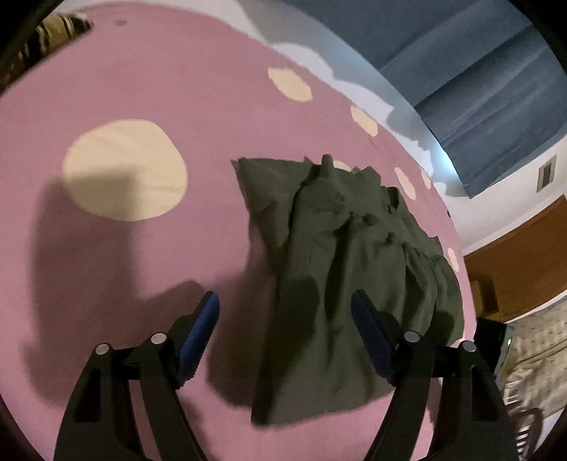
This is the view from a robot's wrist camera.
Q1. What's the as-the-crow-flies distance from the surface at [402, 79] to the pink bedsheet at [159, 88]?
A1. 69.7 cm

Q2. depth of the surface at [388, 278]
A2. 18.1 cm

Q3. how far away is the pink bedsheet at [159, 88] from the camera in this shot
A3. 15.9 cm

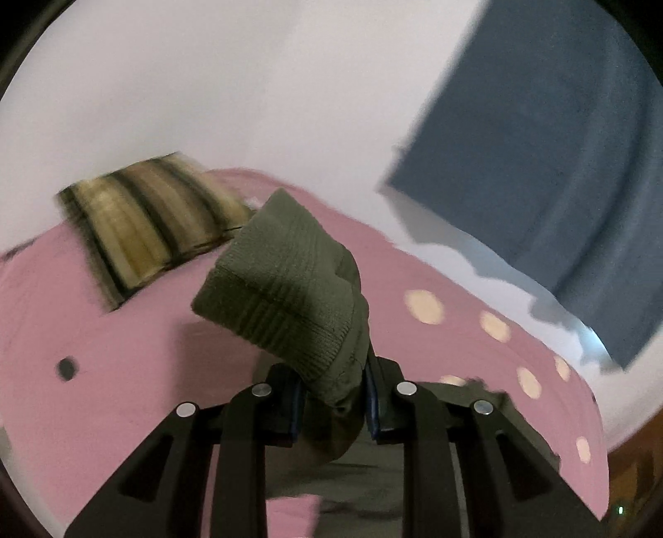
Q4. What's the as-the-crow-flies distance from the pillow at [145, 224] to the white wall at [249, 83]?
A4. 68.2 cm

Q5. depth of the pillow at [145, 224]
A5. 33.4 cm

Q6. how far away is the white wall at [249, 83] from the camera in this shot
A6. 66.1 cm

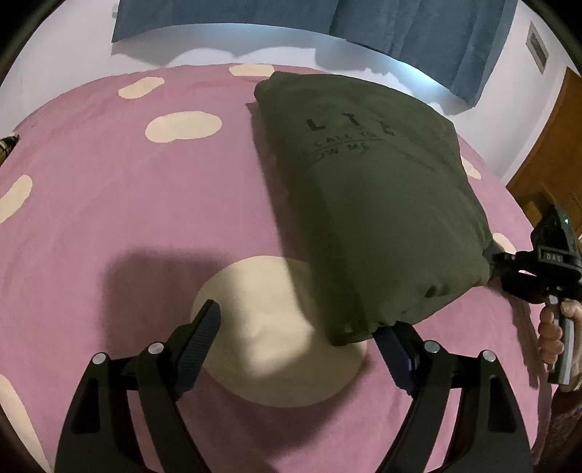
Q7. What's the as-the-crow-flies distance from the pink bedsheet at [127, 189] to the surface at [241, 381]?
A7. 17.9 cm

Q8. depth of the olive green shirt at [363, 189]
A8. 11.2 cm

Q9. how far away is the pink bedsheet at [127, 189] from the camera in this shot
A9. 15.4 cm

